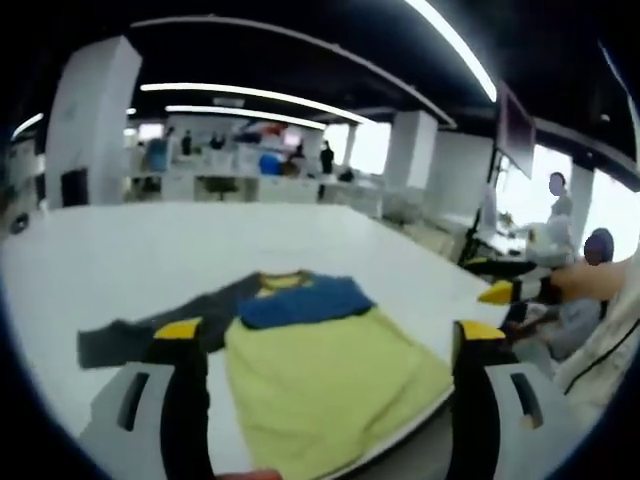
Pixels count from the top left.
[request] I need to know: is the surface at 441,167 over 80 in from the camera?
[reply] Yes.
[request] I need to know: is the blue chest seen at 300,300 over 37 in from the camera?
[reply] No.
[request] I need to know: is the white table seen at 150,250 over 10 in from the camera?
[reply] Yes.
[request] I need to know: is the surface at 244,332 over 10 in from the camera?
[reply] Yes.
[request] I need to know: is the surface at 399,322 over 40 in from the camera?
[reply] No.
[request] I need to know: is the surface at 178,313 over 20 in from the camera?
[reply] No.
